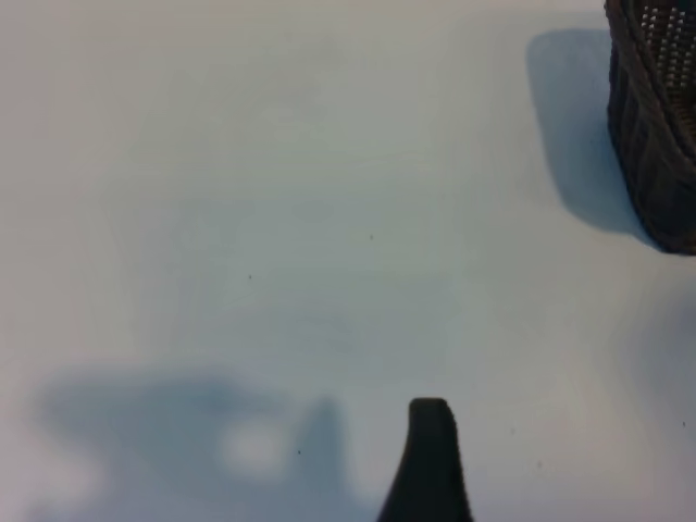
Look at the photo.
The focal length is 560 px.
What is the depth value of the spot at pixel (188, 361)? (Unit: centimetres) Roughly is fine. 34 centimetres
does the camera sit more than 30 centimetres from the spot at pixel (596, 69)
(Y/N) Y
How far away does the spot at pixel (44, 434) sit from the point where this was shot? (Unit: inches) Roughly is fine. 12 inches
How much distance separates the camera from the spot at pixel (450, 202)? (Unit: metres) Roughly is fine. 0.41 metres
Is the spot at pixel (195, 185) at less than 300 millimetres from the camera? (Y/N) N
